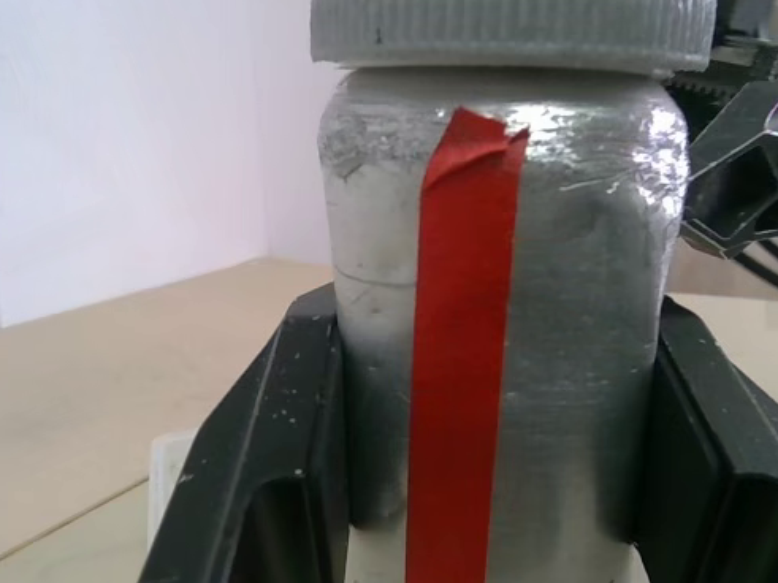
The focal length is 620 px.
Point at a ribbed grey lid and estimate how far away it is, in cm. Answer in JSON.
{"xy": [509, 16], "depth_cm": 6.0}
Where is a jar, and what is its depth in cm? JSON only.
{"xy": [496, 342], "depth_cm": 6.4}
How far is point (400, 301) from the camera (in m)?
0.067
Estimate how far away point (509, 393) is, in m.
0.066
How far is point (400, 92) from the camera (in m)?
0.065
